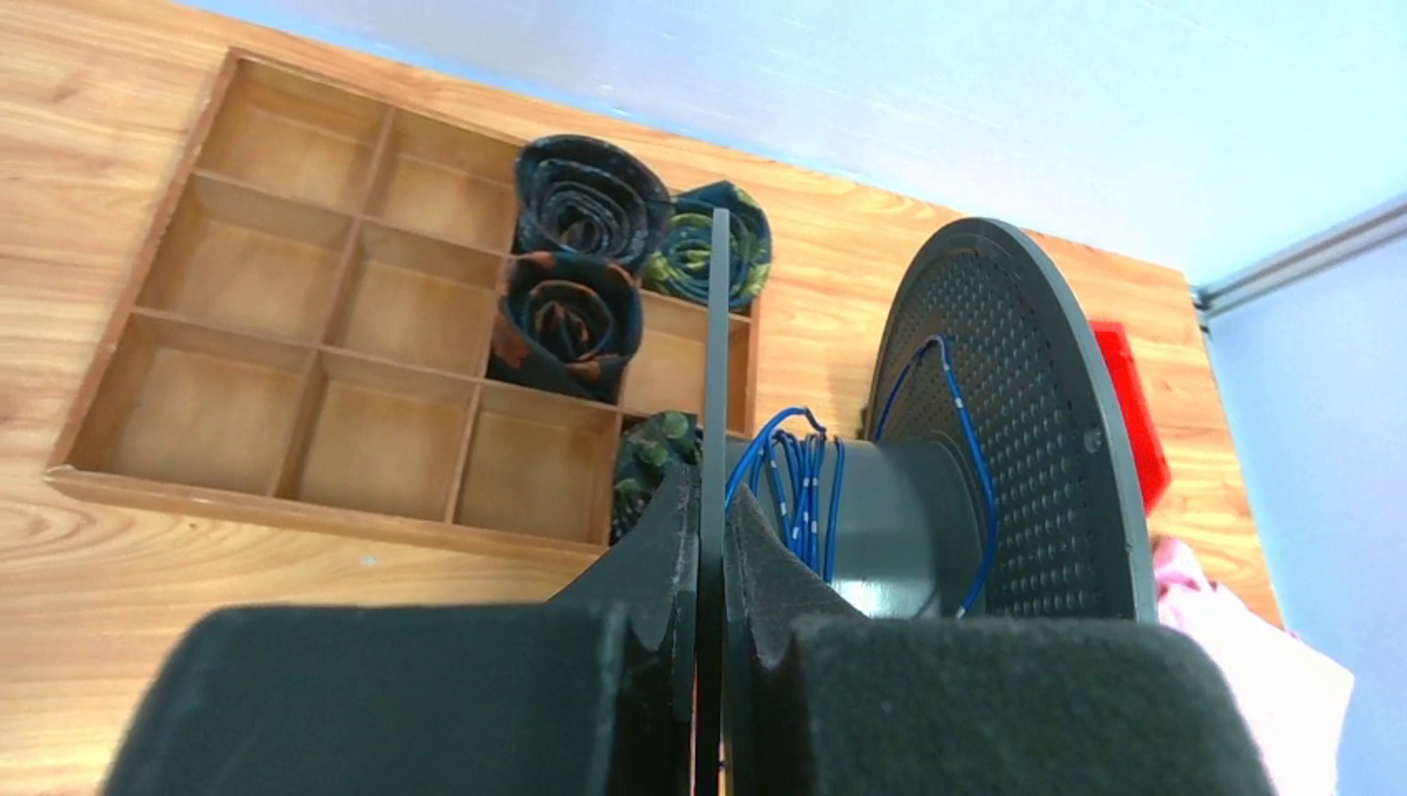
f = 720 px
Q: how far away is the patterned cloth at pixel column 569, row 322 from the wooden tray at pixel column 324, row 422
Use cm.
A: 15.1
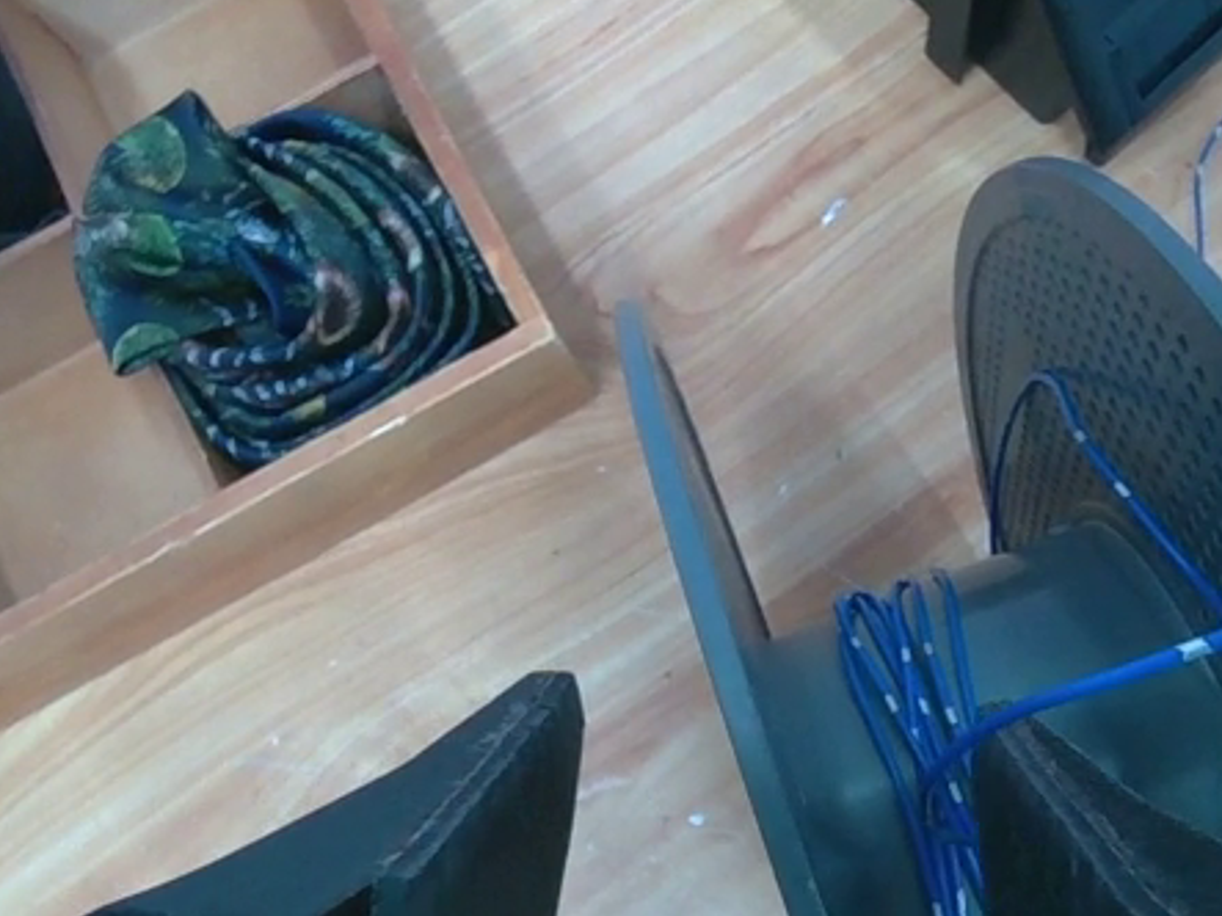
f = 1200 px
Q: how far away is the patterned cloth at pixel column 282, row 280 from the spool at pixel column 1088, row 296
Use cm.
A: 19.4
